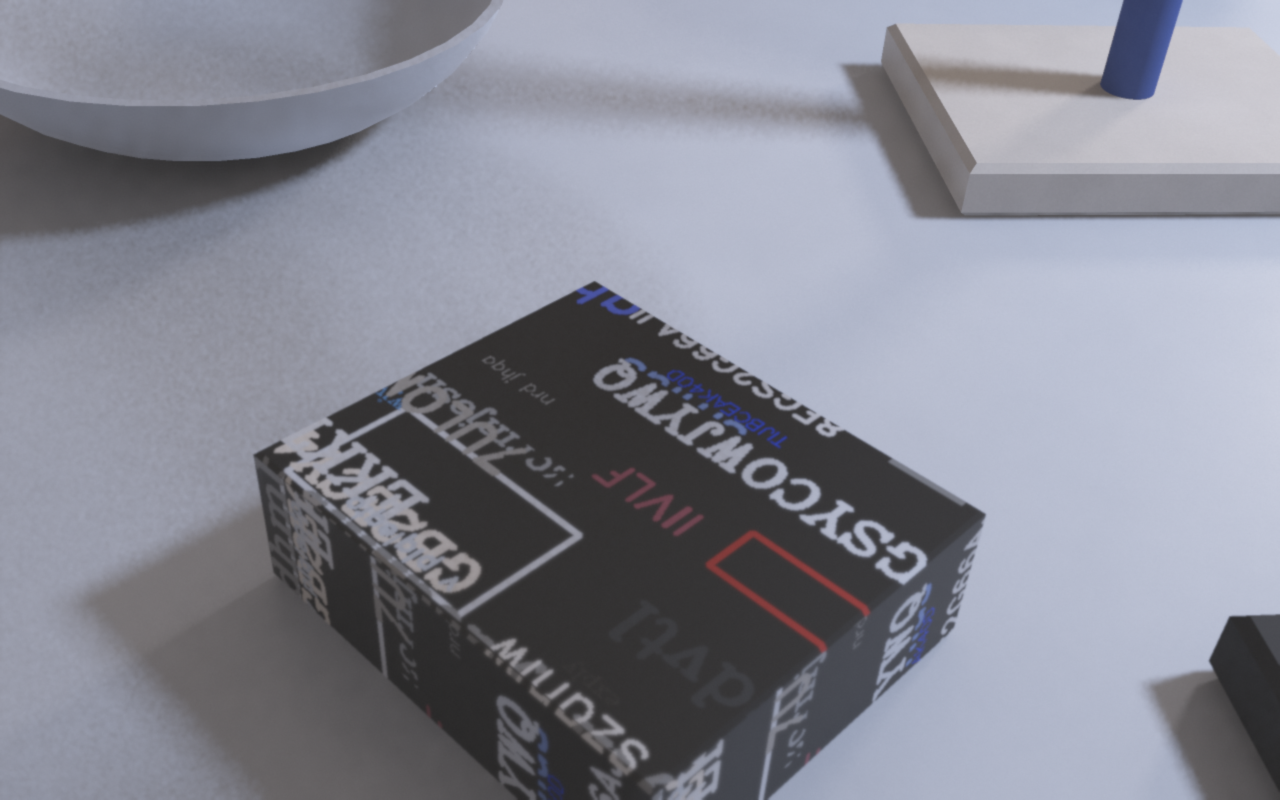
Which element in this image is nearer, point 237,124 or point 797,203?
point 237,124

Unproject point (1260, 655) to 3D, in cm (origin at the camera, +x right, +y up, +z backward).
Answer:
(9.7, -4.0, -21.1)

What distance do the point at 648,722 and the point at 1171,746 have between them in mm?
92

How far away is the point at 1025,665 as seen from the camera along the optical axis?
225 mm

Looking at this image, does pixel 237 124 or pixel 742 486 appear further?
pixel 237 124

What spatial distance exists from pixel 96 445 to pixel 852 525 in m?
0.146

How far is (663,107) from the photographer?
0.382m

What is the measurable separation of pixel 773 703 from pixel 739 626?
1.2 cm

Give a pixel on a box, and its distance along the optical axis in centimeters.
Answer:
[616, 557], 20.0 centimeters

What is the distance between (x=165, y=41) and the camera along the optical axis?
1.284 ft

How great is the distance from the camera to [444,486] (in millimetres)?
211

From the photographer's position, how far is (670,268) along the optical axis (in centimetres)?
31.6

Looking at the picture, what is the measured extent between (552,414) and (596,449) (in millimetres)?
12

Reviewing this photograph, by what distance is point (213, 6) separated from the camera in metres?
0.405

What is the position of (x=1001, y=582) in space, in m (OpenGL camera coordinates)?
(0.065, -0.033, -0.240)

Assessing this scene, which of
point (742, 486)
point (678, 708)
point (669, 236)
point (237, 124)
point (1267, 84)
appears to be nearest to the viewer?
point (678, 708)

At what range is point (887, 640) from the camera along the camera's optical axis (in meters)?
0.207

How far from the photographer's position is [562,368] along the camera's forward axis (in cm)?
23.6
